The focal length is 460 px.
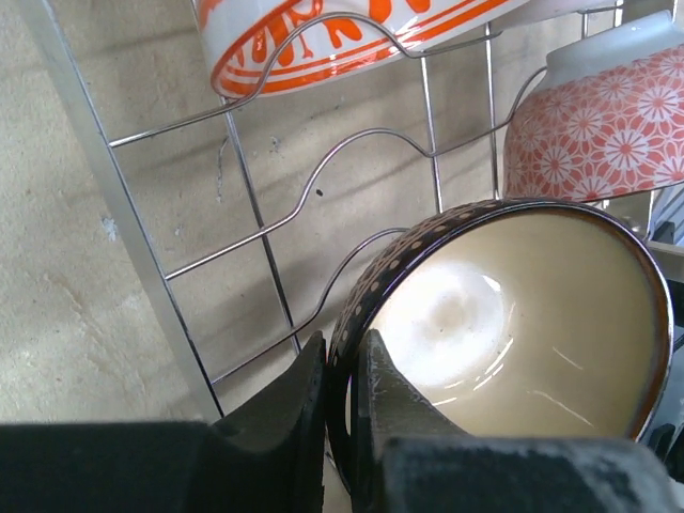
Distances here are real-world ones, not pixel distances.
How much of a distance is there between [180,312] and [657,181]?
0.185m

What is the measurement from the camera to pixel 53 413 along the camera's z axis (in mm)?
167

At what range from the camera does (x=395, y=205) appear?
24.5cm

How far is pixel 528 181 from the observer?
0.186 m

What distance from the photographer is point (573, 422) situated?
154 millimetres

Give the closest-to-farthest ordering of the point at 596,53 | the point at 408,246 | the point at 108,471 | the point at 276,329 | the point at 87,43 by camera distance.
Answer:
the point at 108,471
the point at 408,246
the point at 87,43
the point at 596,53
the point at 276,329

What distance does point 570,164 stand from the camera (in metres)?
0.170

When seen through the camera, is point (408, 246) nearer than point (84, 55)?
Yes

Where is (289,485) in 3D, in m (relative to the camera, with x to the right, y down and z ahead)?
(-0.008, 0.036, 0.071)

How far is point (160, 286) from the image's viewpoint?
7.05 inches

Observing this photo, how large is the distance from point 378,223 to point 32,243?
14.8 centimetres

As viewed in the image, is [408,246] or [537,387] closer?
[408,246]

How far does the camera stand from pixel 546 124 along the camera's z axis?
0.585 ft

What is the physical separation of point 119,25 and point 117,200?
0.183ft

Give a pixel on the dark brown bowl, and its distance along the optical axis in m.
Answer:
[513,320], 0.165 m

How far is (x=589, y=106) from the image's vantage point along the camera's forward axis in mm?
167

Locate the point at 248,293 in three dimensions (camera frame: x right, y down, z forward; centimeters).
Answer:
(-4.0, 1.6, 20.3)

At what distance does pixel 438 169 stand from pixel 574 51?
9.3cm
